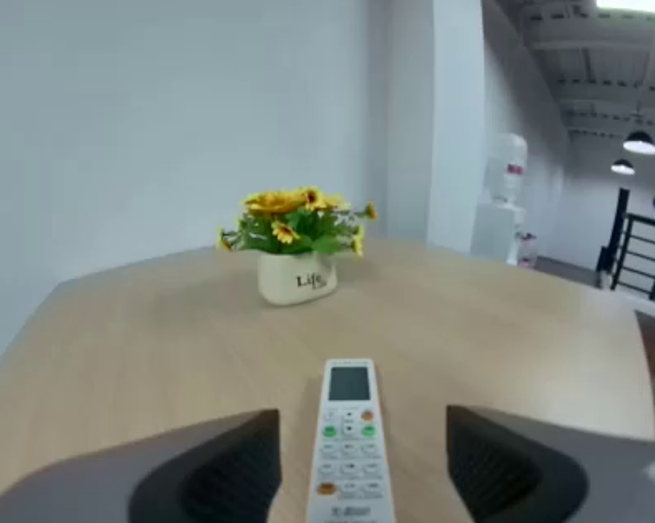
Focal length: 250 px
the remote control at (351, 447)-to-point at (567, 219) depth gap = 260.4 centimetres
